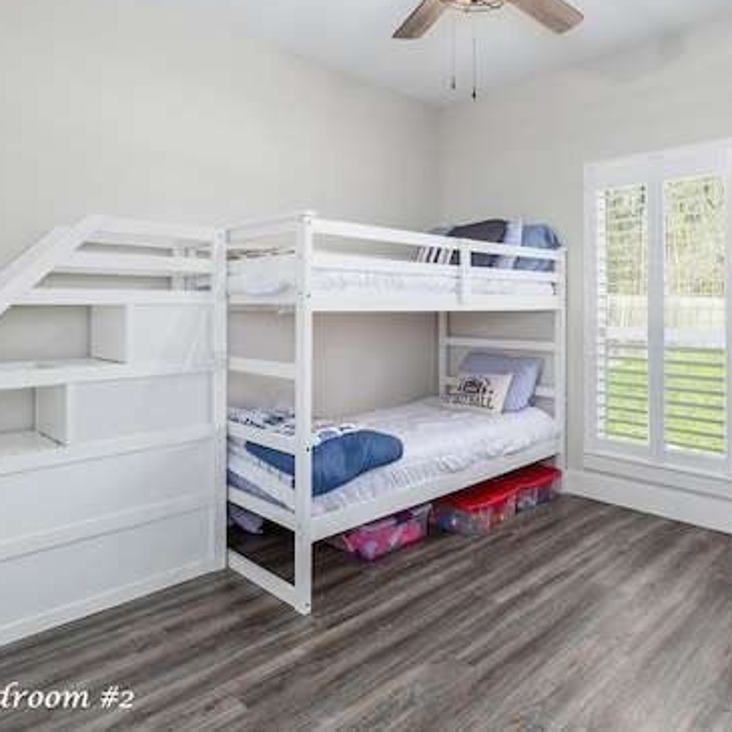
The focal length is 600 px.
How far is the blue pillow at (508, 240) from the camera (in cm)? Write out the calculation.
Edge pixels: (518, 220), (503, 269)
True span: about 28.9 cm
Span in the image = sqrt((518 - 503)^2 + (269 - 220)^2) = 51 px
Distance = focal length * true span / span in the image = 600 * 28.9 / 51 = 340.0 cm
